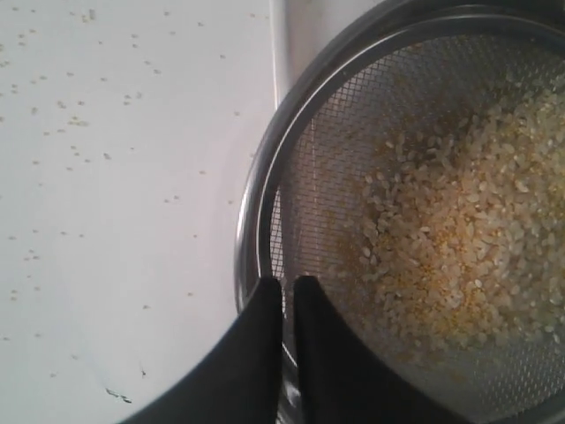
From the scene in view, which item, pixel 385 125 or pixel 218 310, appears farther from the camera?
pixel 385 125

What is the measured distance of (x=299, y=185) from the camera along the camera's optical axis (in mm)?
195

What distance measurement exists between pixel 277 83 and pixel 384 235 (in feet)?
0.28

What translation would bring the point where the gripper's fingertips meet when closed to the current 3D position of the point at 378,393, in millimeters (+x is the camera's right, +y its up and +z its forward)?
(14, 0, -51)

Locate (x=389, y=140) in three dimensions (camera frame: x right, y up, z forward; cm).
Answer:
(4.9, 2.3, 19.4)

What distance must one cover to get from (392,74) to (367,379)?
0.15m

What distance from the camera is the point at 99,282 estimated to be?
21.0 centimetres

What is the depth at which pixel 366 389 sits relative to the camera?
0.07 m

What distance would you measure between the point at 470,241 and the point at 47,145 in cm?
19.5

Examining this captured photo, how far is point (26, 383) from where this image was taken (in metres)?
0.21

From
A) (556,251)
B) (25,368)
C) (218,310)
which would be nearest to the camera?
(218,310)

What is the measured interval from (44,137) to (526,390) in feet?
0.83

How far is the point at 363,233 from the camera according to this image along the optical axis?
0.20 meters

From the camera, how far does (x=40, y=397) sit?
0.21 metres

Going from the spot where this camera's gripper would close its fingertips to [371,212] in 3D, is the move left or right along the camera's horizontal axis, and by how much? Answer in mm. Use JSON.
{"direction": "right", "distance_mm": 39}

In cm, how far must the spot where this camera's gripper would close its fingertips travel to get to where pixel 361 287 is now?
8.5

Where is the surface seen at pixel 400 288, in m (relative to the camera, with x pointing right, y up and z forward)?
(0.054, -0.043, 0.196)

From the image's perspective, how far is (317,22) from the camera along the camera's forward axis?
0.20 meters

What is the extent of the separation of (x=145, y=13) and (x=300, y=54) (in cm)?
7.4

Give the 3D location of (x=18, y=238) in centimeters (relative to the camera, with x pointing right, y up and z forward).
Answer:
(-12.4, -2.2, 20.7)

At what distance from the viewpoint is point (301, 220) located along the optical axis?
195 millimetres

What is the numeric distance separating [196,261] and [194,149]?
0.177 ft

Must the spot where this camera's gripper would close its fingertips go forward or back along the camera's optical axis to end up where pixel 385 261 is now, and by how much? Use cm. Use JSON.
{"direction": "forward", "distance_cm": 7.6}

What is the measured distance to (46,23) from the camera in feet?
0.66

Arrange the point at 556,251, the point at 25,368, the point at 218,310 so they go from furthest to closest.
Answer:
the point at 25,368 > the point at 556,251 > the point at 218,310

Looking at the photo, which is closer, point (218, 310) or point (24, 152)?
point (218, 310)

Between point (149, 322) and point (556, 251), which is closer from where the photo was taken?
point (556, 251)
